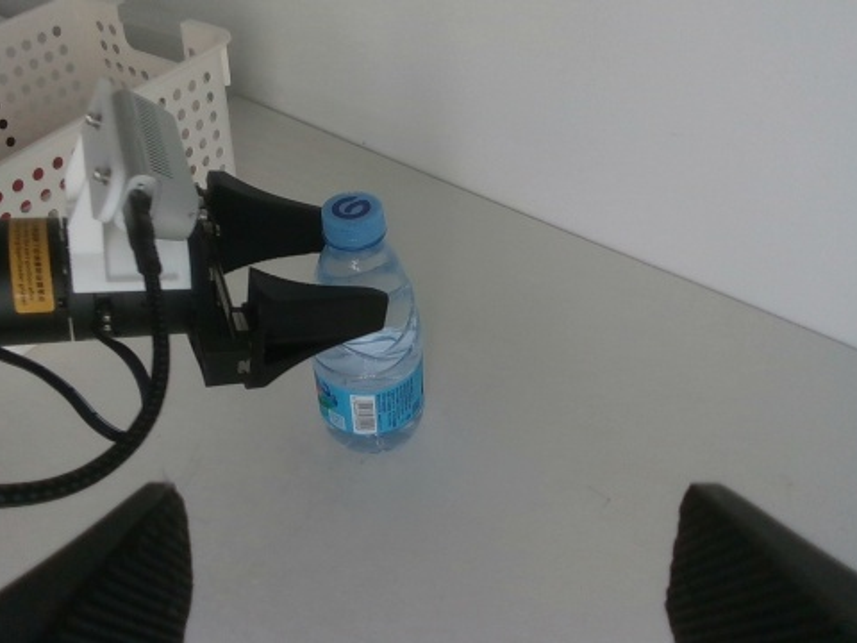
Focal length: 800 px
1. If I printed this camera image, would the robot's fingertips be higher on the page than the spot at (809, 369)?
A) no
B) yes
A
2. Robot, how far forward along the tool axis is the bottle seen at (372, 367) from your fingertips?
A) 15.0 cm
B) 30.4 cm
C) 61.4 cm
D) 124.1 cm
B
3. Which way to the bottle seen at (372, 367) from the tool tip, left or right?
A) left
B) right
A
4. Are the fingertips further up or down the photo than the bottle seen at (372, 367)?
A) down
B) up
A
